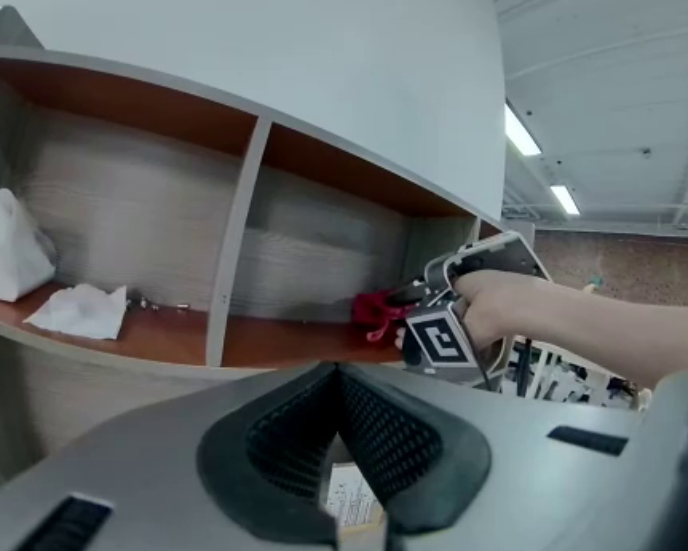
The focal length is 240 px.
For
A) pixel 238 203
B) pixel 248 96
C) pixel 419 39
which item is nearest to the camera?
pixel 238 203

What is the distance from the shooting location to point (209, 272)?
277 millimetres

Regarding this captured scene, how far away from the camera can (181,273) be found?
10.25 inches

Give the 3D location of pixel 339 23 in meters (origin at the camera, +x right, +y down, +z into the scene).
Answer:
(-0.009, -0.432, 0.283)

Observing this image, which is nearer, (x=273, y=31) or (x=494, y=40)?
(x=273, y=31)

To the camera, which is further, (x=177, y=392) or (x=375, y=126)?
(x=375, y=126)

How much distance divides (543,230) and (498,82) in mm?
5885

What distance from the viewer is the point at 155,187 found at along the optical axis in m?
0.227

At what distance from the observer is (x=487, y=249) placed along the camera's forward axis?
0.706ft

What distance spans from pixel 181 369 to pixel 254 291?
158 millimetres

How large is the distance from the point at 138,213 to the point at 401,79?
0.489m

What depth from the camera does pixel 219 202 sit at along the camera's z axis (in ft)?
0.876

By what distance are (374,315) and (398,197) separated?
0.174 meters

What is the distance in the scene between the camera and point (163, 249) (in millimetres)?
245

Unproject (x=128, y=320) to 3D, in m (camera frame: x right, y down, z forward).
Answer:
(-0.211, 0.051, 0.192)

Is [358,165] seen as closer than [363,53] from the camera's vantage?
Yes

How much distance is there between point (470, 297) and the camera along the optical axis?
0.203m

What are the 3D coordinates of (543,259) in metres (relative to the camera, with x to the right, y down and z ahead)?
(4.636, -0.243, 4.660)

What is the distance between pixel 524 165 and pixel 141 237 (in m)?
4.199

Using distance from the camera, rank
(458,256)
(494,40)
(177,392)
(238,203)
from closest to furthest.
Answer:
(238,203) < (458,256) < (177,392) < (494,40)

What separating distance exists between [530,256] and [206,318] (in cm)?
35.2

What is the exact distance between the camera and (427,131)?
16.34 inches

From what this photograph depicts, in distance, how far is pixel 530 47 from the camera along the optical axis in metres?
1.048
